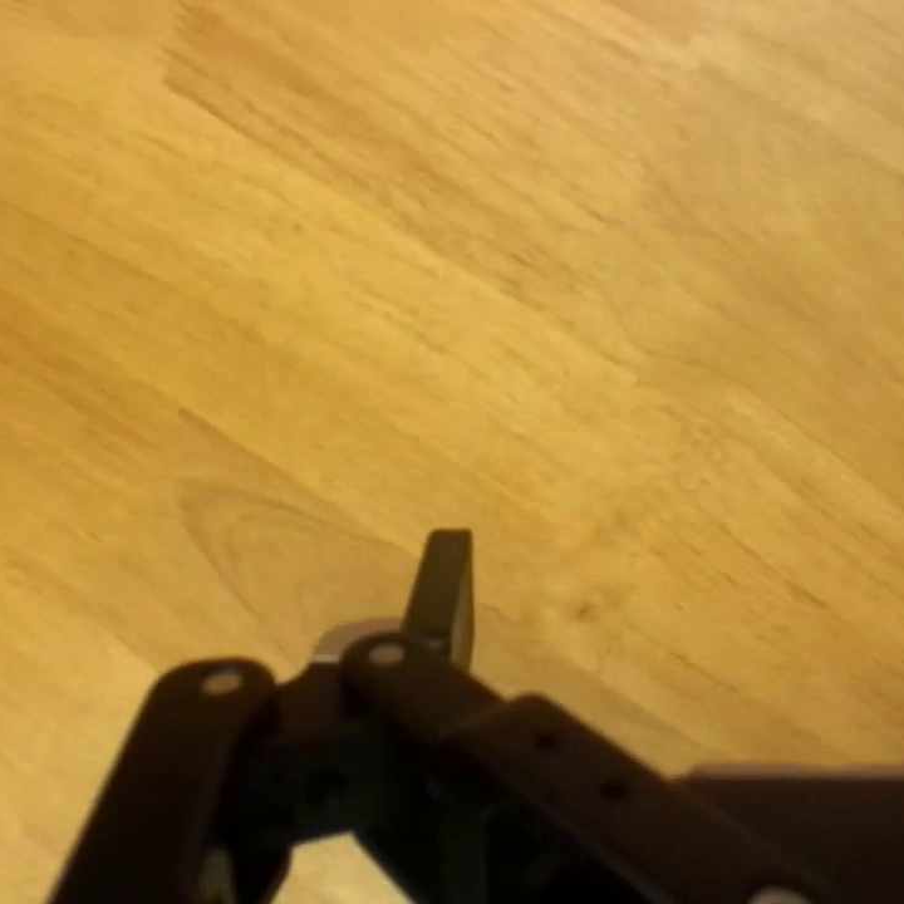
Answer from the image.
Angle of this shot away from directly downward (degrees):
17
